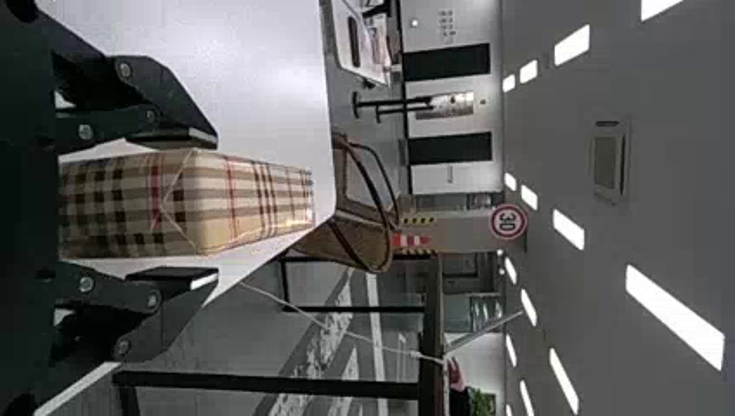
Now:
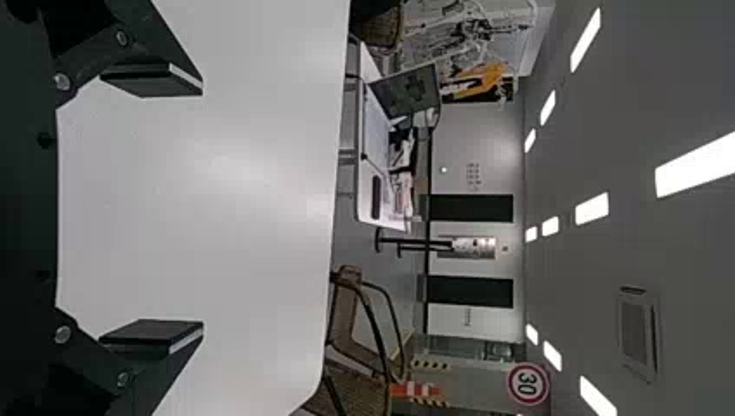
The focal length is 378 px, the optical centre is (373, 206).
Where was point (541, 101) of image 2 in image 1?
out of view
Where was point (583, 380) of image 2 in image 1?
[556, 213]
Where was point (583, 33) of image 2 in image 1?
out of view
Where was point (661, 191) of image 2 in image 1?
[645, 14]
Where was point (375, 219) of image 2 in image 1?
[356, 67]
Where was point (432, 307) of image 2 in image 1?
[415, 169]
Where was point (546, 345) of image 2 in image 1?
[524, 189]
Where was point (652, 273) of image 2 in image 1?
[627, 103]
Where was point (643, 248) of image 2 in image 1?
[621, 79]
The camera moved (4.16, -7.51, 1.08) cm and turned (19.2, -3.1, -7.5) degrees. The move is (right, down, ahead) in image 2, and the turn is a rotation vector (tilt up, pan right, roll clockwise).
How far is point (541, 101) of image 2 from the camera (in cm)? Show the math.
In image 1: out of view, so can't triangulate
Estimated depth ≈ 802.7 cm
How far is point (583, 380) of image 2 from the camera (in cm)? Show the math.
In image 1: (556, 213)
Lens distortion: small
With the camera's turn undone = (556, 213) rotated by (-19.2, 3.1, 7.5) degrees = (586, 376)
Parallax in y = 376 − 380 = -4 px, too small to triangulate
Estimated depth ≈ 505.7 cm
